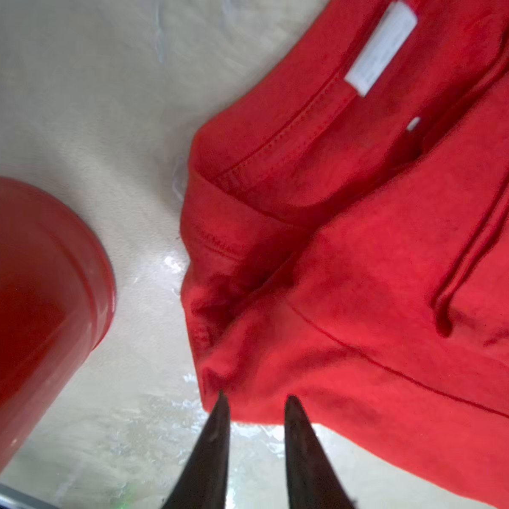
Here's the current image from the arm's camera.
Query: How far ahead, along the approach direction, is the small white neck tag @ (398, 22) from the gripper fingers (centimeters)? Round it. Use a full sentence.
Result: Counting only the direction the gripper points, the small white neck tag @ (398, 22) is ahead of the jaw tips by 5 centimeters.
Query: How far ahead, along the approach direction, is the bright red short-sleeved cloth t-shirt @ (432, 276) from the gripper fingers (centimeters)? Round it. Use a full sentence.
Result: Counting only the direction the gripper points, the bright red short-sleeved cloth t-shirt @ (432, 276) is ahead of the jaw tips by 4 centimeters.
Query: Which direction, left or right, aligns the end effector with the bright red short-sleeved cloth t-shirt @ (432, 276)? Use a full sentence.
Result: To center on the bright red short-sleeved cloth t-shirt @ (432, 276), the arm must translate right.
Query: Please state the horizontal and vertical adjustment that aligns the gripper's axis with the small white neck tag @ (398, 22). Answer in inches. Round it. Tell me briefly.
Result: Move 2 inches to the right and 4 inches up.
